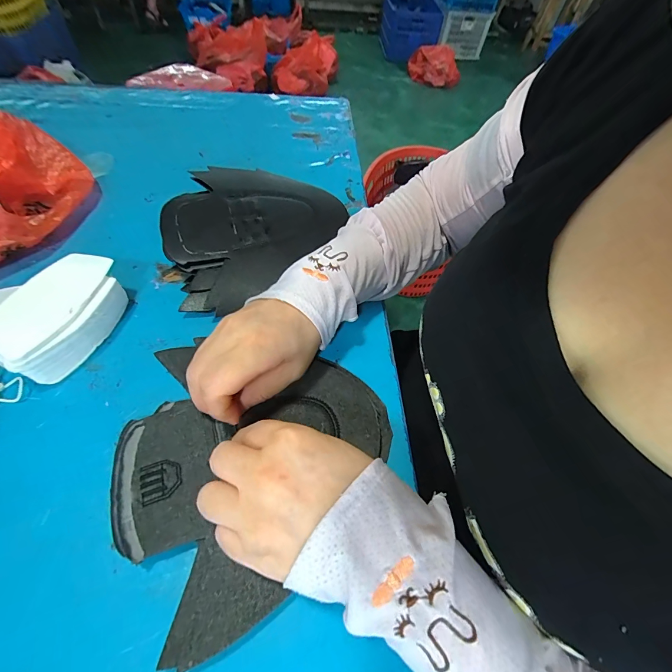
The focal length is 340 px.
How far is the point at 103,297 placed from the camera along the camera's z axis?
295mm

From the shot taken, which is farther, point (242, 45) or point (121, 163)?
point (242, 45)

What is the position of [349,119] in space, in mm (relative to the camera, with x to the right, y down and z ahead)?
(22, -364, 574)

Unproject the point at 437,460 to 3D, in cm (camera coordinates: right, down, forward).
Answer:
(8.2, 10.2, 27.8)

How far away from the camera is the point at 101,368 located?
11.47 inches

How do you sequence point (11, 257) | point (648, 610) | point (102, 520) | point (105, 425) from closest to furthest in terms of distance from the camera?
1. point (648, 610)
2. point (102, 520)
3. point (105, 425)
4. point (11, 257)

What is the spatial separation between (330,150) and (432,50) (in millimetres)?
2388

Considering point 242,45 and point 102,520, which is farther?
point 242,45

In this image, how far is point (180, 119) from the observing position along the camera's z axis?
1.737 feet

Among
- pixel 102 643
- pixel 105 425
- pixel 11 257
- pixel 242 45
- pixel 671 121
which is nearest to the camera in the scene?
pixel 671 121

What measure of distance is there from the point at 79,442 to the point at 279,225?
25.9cm

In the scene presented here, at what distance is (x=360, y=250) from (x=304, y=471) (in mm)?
193

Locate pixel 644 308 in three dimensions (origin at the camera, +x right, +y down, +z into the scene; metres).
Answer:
(0.128, -0.012, 0.141)

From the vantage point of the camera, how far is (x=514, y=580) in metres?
0.157

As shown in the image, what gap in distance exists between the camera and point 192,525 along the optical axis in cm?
22.1

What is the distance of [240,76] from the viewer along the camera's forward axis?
6.522ft

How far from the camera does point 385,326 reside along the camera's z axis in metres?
0.338

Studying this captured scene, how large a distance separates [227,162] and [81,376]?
1.107 feet

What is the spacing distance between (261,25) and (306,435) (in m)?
2.615

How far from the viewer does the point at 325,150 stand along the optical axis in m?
0.511

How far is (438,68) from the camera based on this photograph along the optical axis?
7.063ft

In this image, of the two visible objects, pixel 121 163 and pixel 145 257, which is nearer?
pixel 145 257

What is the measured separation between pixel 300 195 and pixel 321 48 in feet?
7.566
